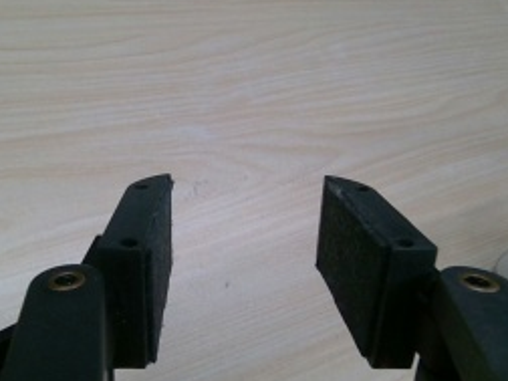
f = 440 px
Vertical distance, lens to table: 18.3 cm
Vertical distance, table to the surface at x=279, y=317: 0.0 cm
